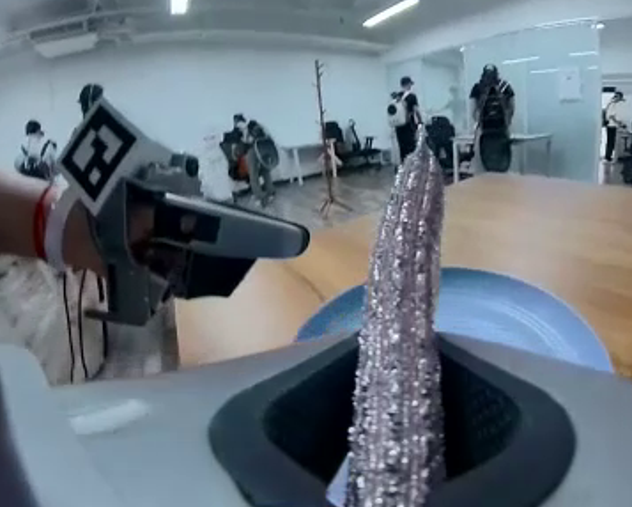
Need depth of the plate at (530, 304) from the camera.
20 cm
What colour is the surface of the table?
The table has a light brown, wood-toned surface.
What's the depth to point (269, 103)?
427 cm
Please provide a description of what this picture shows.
A wrist-level camera view shows a glittering, tapered object in front of a blue plate on a wooden table, with another hand-held gripper device bearing a black-and-white marker at the left and several people in the room behind.
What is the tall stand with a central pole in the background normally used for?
Hanging coats and hats.
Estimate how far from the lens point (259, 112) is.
427 cm
